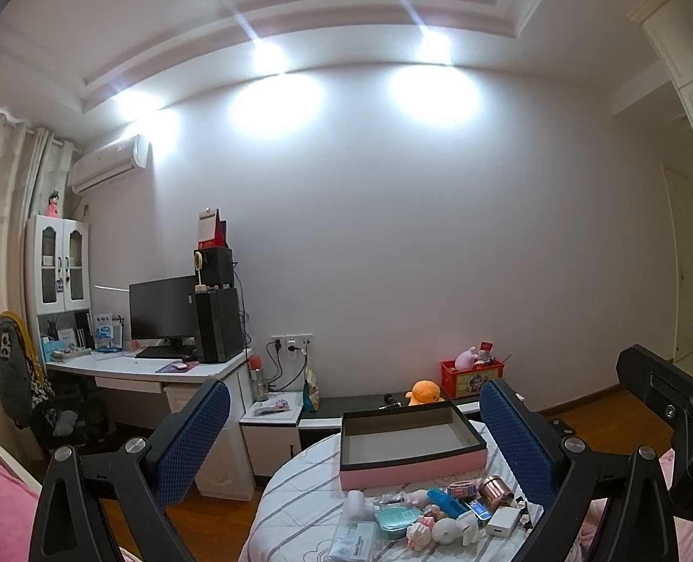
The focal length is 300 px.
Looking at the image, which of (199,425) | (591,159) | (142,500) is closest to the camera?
(142,500)

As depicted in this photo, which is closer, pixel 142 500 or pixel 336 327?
pixel 142 500

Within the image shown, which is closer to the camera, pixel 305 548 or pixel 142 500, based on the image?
pixel 142 500

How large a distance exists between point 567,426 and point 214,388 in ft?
7.229

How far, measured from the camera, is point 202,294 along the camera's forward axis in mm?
1356

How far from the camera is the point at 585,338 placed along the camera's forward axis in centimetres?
164.4

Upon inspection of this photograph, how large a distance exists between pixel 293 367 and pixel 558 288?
177.4cm

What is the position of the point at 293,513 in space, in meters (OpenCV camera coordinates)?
(-0.091, 0.383, 0.385)

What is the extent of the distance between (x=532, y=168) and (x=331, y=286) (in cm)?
155.8

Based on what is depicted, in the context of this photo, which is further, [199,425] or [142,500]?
[199,425]

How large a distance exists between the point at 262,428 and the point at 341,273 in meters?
0.931

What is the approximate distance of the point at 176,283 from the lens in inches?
60.99

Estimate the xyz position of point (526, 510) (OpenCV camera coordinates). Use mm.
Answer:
(272, 345, 295)

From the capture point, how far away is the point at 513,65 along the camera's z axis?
155.6 centimetres

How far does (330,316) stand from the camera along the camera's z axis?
66.40 inches

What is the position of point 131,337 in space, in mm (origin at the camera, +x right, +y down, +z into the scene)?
(-1365, 340, 1537)

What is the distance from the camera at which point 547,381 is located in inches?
65.01

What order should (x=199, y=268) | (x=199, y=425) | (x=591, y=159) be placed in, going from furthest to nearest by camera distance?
(x=591, y=159) → (x=199, y=268) → (x=199, y=425)

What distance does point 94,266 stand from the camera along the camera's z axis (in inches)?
68.89

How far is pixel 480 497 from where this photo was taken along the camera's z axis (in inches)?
14.43

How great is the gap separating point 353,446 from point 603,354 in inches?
87.00

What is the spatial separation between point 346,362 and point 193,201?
1.389 meters

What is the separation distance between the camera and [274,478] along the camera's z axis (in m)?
0.493
